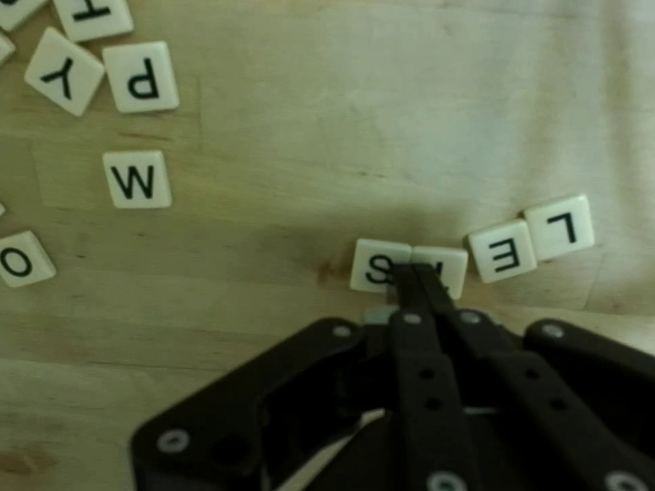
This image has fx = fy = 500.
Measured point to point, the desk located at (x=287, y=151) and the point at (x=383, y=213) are 3.7 cm apart.
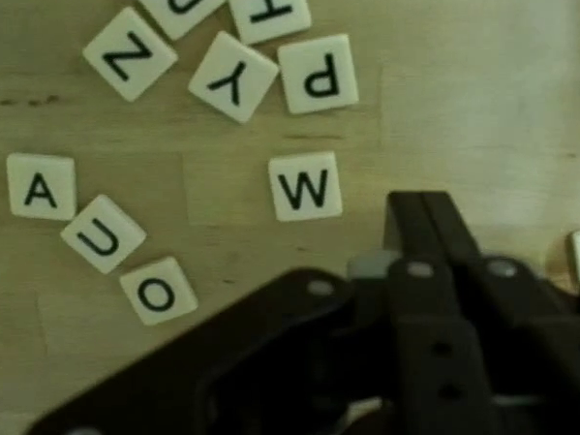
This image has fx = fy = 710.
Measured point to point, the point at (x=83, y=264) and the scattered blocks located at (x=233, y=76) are 7.8 cm apart.
